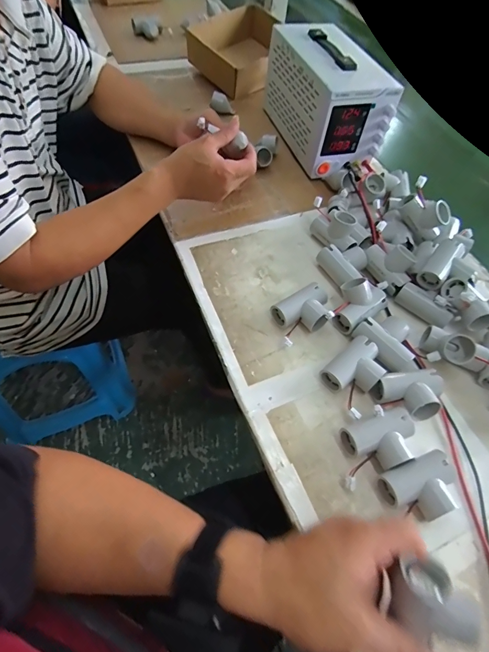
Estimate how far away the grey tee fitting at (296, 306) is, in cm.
48.5
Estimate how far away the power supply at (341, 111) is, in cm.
67.5
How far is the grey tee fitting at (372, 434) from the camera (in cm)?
39.6
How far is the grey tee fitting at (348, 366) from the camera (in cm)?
44.0
